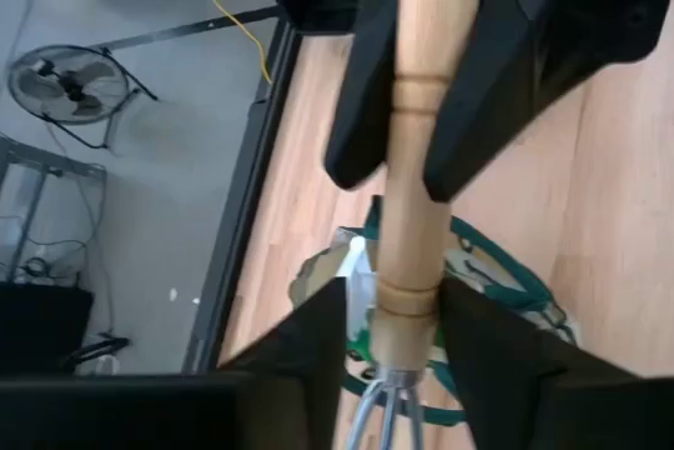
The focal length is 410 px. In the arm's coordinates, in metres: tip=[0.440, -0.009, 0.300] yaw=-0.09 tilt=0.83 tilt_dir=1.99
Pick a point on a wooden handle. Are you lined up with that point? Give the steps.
Wooden handle: pixel (402, 270)
Where the gripper would land if lowered straight down: (396, 299)
Offset right in the image ~ 0.008 m
Offset up in the image ~ 0.004 m
Image right, in the arm's axes = (cos(yaw), sin(yaw)) = (cos(-0.09), sin(-0.09)) = (0.996, -0.090)
Image up, in the arm's axes = (-sin(yaw), cos(yaw)) = (0.090, 0.996)
Move = offset right * image right + offset up * image up = 0.008 * (0.996, -0.090) + 0.004 * (0.090, 0.996) = (0.008, 0.003) m
Goal = tip + move = (0.440, -0.009) + (0.008, 0.003) = (0.448, -0.006) m
Distance to move = sqrt(0.008**2 + 0.003**2) = 0.009 m
Lined up (within 0.02 m)? 0.009 < 0.02, so yes
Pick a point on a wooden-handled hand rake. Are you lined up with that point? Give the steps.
Wooden-handled hand rake: pixel (408, 188)
Where the gripper would land if lowered straight down: (396, 299)
Offset right in the image ~ 0.014 m
Offset up in the image ~ 0.018 m
Image right, in the arm's axes = (cos(yaw), sin(yaw)) = (cos(-0.09), sin(-0.09)) = (0.996, -0.090)
Image up, in the arm's axes = (-sin(yaw), cos(yaw)) = (0.090, 0.996)
Move = offset right * image right + offset up * image up = 0.014 * (0.996, -0.090) + 0.018 * (0.090, 0.996) = (0.016, 0.017) m
Goal = tip + move = (0.440, -0.009) + (0.016, 0.017) = (0.456, 0.008) m
Distance to move = sqrt(0.016**2 + 0.017**2) = 0.023 m
Lined up (within 0.02 m)? 0.023 >= 0.02, so no
